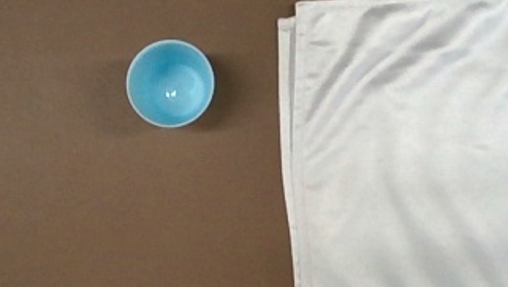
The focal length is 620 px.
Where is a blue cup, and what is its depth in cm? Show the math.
Pixel: (171, 81)
Endpoints: (170, 40), (170, 127)
Apparent size = 127 - 40 = 87 px
True size ~ 8.2 cm
Distance = focal length * true size / apparent size = 620 * 8.2 / 87 = 58.4 cm
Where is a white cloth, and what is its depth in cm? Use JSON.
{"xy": [502, 153], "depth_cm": 60.7}
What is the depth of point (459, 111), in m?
0.608
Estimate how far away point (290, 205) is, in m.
0.615
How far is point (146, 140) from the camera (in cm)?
62.1
